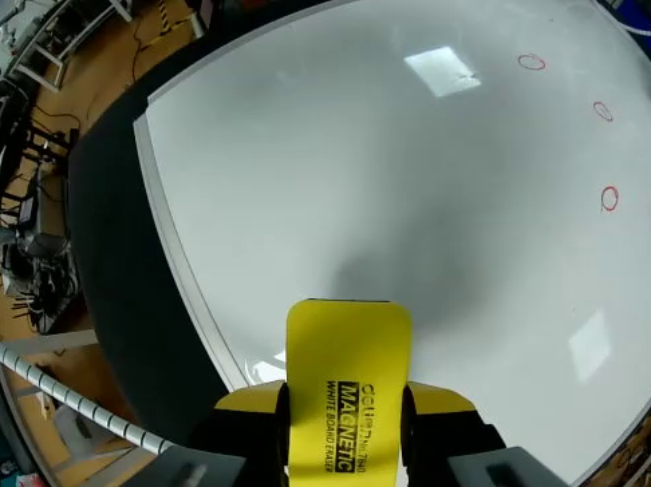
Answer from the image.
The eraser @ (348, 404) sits 4 in from the camera.
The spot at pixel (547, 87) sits 7 in from the camera.
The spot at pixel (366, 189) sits 7 in from the camera.
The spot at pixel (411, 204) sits 7 in from the camera.
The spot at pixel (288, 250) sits 7 in from the camera.
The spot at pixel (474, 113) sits 7 in from the camera.
